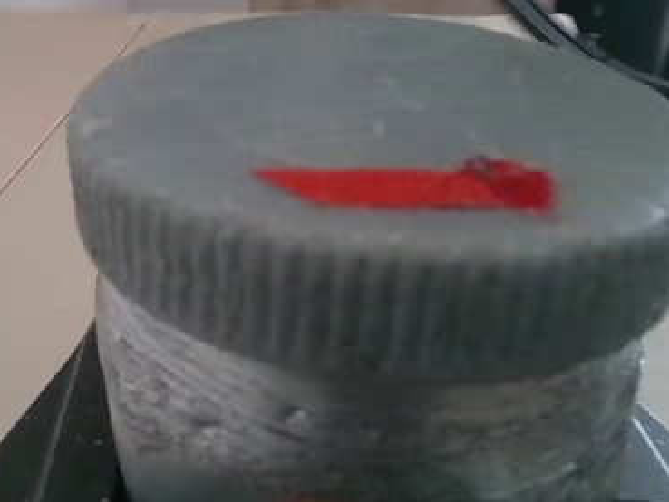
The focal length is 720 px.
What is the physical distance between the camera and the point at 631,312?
5.8 centimetres

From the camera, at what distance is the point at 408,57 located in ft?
0.22

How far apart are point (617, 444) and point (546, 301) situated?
1.8 cm

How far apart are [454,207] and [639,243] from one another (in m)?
0.01

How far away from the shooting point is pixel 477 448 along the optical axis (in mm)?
57

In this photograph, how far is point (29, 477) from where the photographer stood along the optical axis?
2.31 inches

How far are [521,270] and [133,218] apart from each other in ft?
0.09

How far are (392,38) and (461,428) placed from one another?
3.7cm

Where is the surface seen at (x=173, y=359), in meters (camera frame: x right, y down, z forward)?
(-0.012, 0.008, 0.054)

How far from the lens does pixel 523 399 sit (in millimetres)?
57

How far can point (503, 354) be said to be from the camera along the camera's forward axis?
0.178 ft

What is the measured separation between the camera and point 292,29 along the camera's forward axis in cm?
7.0

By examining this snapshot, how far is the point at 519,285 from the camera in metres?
0.05

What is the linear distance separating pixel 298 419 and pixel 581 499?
0.083ft

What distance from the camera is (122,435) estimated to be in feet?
0.19

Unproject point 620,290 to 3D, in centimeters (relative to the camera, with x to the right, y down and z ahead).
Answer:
(2.1, 0.3, 5.6)

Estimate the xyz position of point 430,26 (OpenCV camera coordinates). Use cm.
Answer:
(0.9, -2.3, 7.4)

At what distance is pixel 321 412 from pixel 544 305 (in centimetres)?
1.8
